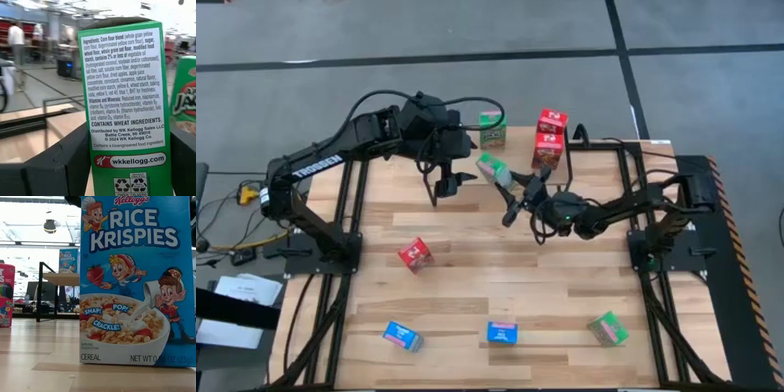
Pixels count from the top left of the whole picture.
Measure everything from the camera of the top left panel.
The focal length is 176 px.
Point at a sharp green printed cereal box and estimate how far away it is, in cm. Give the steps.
Position in the image: (129, 109)
Edge pixels: (86, 114), (167, 107)
Size in pixels = √((167 - 86)² + (114 - 107)²) = 81 px
Actual size ≈ 3.9 cm
Depth = focal length × actual size / size in pixels = 176 × 3.9 / 81 = 8.5 cm
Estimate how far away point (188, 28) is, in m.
4.18
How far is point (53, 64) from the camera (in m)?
5.28
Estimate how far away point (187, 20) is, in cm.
415.1
